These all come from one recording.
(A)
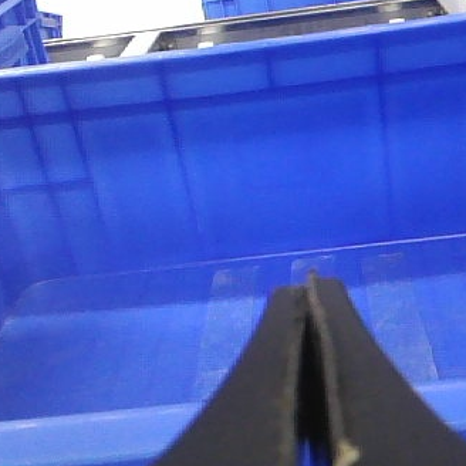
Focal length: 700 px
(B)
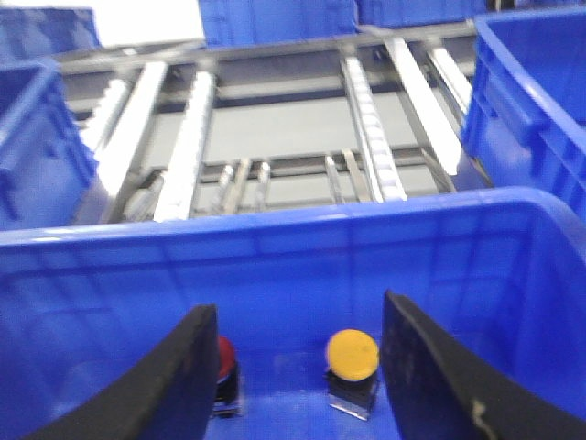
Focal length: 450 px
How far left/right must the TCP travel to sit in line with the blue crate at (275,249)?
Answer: 1.5 centimeters to the left
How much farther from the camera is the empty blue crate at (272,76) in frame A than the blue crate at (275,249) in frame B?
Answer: 11.2 centimeters
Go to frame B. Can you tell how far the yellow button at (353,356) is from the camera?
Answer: 33.4 centimeters
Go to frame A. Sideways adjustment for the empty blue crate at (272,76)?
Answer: 2.0 centimeters to the left
